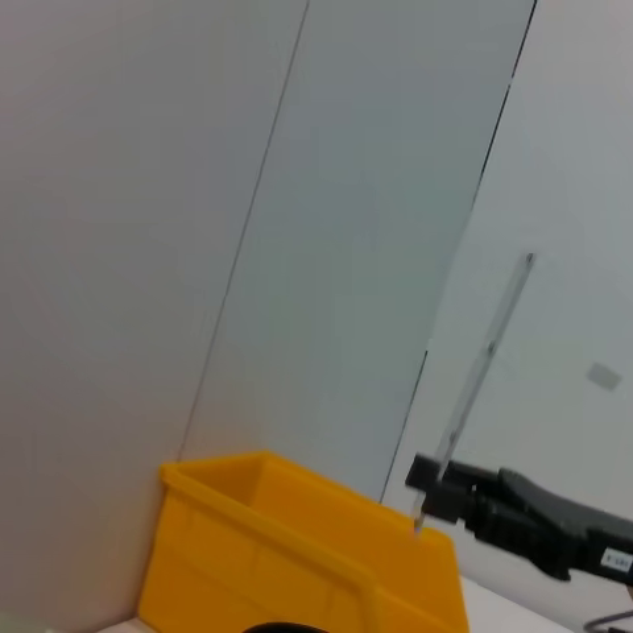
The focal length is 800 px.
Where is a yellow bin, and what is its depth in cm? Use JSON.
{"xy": [261, 541], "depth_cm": 54.3}
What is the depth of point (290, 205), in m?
0.628
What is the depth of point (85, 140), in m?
0.443
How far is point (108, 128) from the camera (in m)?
0.454
